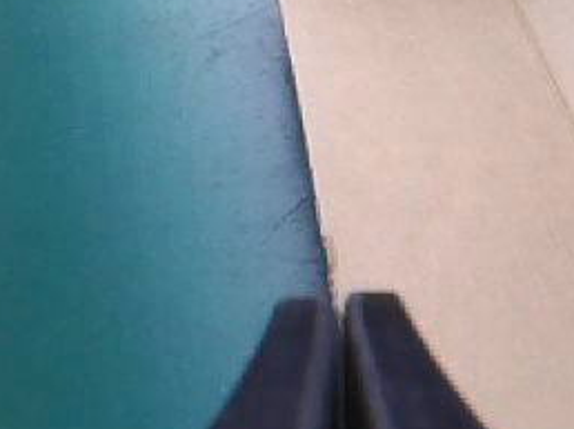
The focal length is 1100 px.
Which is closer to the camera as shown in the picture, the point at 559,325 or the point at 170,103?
the point at 559,325

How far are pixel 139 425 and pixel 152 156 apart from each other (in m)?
0.11

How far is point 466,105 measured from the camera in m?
0.38

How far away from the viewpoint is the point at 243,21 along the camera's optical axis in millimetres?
452

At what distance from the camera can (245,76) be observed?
428 millimetres

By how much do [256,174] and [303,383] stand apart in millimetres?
294

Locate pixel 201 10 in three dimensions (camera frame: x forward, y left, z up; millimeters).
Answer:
(460, 36, 87)

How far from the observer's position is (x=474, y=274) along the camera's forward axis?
0.33m

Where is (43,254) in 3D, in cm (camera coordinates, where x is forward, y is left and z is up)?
(37.7, 8.1, -1.3)

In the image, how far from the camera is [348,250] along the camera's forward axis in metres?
0.33

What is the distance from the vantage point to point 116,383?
338 millimetres

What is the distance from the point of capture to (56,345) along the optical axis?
0.35m

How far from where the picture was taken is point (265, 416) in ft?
0.30

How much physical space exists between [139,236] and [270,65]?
9.5 cm

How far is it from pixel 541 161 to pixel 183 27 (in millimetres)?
166

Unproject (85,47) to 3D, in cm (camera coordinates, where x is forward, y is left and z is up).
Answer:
(45.1, 8.3, 6.9)

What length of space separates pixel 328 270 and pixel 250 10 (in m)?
0.15

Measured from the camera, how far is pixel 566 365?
31.4 cm

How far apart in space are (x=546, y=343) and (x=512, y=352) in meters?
0.01
